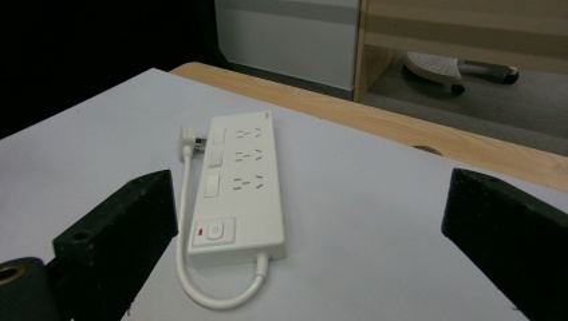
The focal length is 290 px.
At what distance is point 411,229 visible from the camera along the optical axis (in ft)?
0.911

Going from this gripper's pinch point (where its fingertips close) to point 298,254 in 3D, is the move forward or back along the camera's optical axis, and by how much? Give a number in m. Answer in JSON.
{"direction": "forward", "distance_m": 0.154}

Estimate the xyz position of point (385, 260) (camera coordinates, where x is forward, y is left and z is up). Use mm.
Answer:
(256, -90, -88)

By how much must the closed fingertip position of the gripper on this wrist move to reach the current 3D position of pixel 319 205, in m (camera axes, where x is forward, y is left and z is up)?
(0.195, -0.029, -0.041)

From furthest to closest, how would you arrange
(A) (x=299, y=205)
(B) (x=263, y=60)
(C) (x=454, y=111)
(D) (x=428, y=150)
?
(B) (x=263, y=60), (C) (x=454, y=111), (D) (x=428, y=150), (A) (x=299, y=205)

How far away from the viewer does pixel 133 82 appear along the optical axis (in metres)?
0.573

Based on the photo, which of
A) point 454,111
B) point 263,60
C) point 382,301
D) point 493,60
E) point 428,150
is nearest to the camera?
point 382,301

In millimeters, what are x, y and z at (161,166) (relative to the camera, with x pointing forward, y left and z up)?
(373, 157, -8)

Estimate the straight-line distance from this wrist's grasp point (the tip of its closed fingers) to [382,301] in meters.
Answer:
0.173

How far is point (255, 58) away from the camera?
1748 mm

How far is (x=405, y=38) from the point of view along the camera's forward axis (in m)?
1.309

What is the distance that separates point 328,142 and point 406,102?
135.0cm

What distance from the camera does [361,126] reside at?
44.2cm

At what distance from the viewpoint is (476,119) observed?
1404 mm

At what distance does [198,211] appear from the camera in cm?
28.2

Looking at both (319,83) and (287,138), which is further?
(319,83)

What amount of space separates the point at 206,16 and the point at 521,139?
1501 millimetres

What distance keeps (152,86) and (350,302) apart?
507 mm

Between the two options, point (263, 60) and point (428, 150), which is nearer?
point (428, 150)

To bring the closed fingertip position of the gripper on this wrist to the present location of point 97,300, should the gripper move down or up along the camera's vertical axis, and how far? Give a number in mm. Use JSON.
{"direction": "down", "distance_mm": 23}

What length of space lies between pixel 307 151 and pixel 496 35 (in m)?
1.206

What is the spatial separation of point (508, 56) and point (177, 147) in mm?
1344

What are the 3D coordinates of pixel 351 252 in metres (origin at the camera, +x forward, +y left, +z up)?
(0.265, -0.062, -0.084)

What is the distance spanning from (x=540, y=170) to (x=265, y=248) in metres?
0.341

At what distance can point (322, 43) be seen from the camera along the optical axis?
148.0cm

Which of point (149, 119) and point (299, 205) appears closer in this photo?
point (299, 205)

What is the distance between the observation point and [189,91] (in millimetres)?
522
